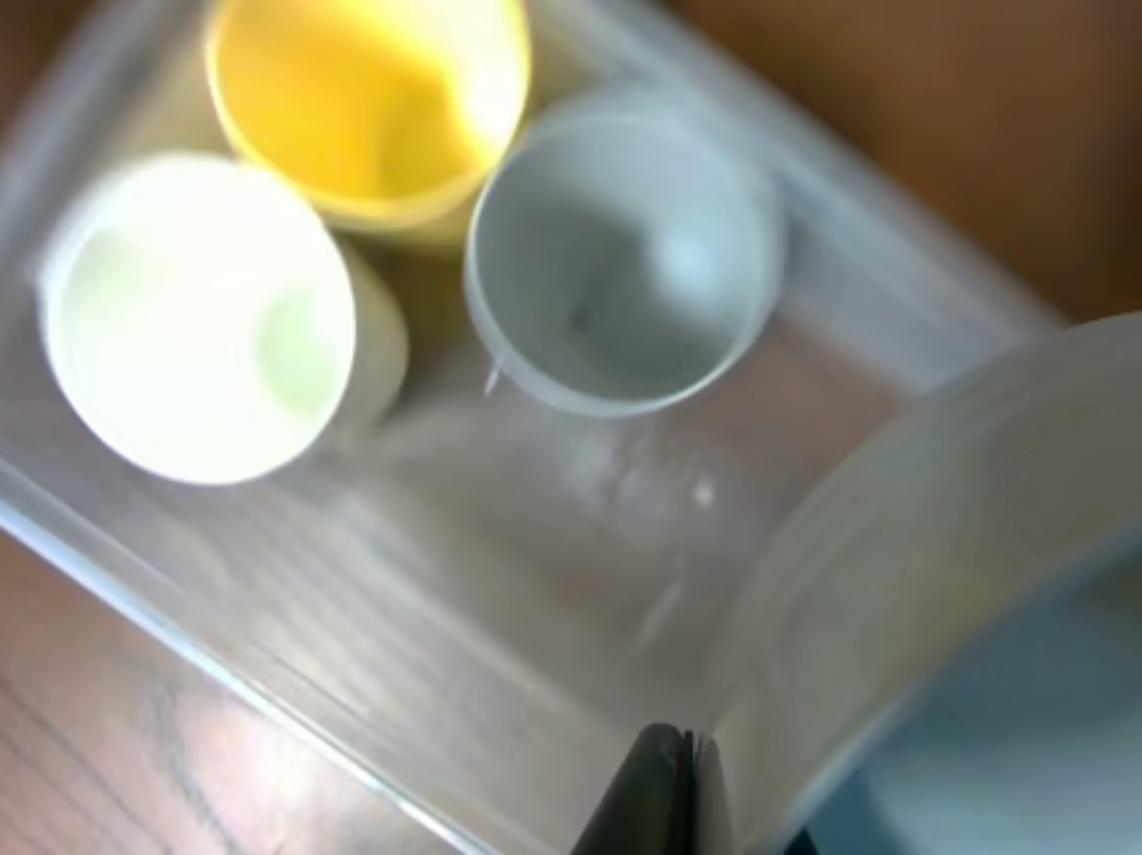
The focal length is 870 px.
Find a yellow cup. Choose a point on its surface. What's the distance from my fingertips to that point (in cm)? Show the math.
Where the fingertips would meet: pixel (688, 796), depth ≈ 9.5 cm
Yellow cup: pixel (367, 89), depth ≈ 24.7 cm
Forward = object depth - fingertip depth = 24.7 - 9.5 = 15.2 cm
Right of the fingertips ≈ -9.2 cm
Down from the fingertips ≈ -14.6 cm
Straight-line distance = √(forward² + right² + down²) = √(15.2² + (-9.2)² + (-14.6)²) = 23.0 cm
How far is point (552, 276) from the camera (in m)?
0.270
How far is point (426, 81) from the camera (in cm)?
26.0
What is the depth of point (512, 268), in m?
0.231
